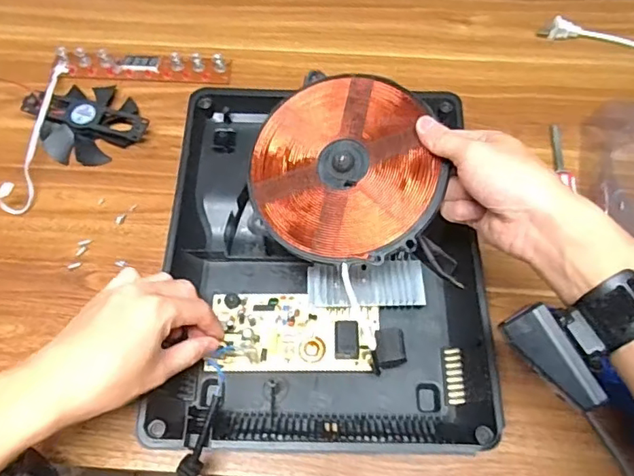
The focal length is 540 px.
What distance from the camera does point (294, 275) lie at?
49.5 cm

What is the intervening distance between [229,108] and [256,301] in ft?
0.684

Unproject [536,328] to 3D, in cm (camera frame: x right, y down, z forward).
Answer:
(13.8, 5.6, 33.6)

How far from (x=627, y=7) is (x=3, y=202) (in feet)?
2.529

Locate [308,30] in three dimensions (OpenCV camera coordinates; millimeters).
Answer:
(-11, -257, 666)

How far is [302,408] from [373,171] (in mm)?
203

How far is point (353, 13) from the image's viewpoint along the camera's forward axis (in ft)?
2.243

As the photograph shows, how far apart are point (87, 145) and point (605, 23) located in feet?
2.149

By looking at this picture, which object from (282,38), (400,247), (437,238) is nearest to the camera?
(400,247)

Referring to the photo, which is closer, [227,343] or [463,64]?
[227,343]

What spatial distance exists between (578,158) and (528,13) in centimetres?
23.1

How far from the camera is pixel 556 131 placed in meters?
0.589

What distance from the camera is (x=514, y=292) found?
1.635ft

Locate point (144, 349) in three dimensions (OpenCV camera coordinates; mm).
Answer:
(-116, 75, 360)

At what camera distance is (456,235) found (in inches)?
19.94

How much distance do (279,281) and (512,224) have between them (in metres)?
0.219

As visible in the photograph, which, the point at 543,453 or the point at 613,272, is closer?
the point at 613,272

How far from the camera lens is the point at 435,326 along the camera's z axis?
47.3 centimetres

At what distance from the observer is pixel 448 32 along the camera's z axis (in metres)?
0.673

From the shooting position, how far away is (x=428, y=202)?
0.405 metres

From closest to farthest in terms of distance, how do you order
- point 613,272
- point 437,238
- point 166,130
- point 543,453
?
point 613,272, point 543,453, point 437,238, point 166,130

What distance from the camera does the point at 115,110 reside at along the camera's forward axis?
1.928ft
